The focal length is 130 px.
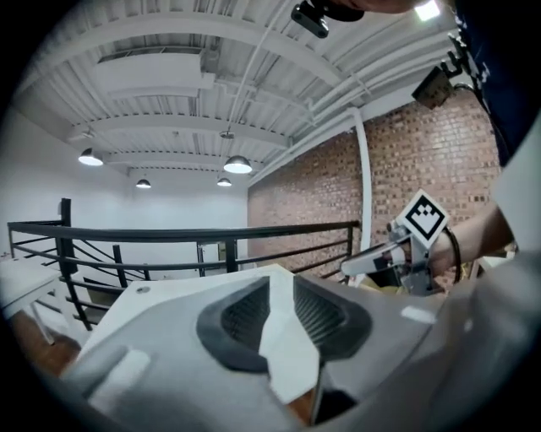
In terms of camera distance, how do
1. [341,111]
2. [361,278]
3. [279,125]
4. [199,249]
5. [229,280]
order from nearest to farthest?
[229,280], [361,278], [341,111], [279,125], [199,249]

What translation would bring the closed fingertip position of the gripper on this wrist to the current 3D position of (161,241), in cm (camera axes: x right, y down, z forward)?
(-69.8, 11.6, 50.0)

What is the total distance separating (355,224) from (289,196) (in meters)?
1.665

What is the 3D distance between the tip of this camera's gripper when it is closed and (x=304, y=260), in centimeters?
254.1

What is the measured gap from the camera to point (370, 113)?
116.9cm

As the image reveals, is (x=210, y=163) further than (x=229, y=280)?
Yes

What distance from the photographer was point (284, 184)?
307.3 centimetres

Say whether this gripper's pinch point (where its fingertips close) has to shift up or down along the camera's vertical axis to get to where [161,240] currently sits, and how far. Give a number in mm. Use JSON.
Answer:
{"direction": "down", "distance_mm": 105}

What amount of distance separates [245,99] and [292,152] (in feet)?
5.164

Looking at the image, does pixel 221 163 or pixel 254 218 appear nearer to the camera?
pixel 221 163

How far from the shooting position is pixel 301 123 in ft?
7.387

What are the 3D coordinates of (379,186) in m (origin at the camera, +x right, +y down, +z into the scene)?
(1.256, -0.327, 1.263)

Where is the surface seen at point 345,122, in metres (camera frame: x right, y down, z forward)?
(1.059, -1.377, 1.523)

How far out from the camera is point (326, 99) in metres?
1.261

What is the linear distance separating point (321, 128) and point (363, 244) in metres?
1.857

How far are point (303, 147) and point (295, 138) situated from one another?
1.745ft

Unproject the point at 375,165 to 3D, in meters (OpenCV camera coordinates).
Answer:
(1.243, -0.595, 1.269)

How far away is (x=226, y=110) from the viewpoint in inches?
72.95

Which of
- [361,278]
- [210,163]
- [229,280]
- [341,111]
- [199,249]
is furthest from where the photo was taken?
[199,249]

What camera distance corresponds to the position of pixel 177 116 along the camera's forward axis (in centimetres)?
165.7

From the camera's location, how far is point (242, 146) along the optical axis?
123.14 inches

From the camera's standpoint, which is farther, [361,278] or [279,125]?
[279,125]

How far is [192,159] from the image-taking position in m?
3.278

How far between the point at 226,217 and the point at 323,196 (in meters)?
4.014

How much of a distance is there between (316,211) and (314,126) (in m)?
1.727

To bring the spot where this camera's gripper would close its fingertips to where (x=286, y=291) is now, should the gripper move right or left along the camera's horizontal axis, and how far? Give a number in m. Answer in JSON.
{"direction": "right", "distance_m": 0.039}

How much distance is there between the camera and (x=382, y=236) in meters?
1.233
